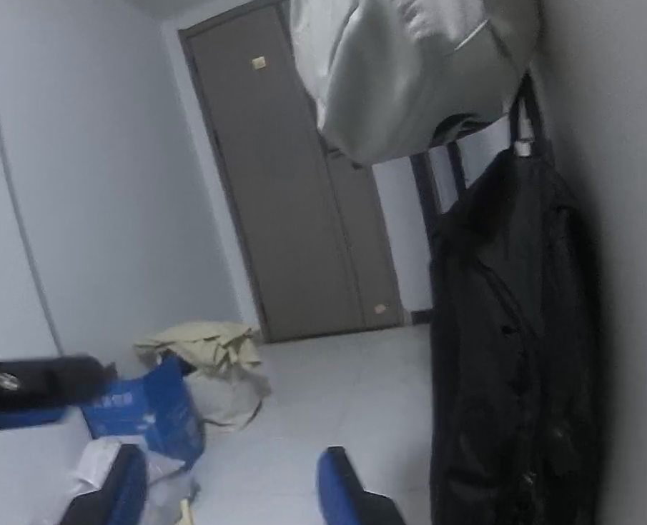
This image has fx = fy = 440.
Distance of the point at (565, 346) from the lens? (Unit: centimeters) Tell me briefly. The point at (565, 346) sits 24.8 centimeters from the camera.
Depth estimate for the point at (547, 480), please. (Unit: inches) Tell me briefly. The point at (547, 480) sits 9.9 inches from the camera.
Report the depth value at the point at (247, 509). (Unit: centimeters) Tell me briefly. The point at (247, 509) sits 104.7 centimeters from the camera.
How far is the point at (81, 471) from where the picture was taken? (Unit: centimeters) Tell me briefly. The z-distance from the camera to the point at (81, 471) is 106.1 centimeters.
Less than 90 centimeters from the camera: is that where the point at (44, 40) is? No
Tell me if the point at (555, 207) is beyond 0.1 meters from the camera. Yes
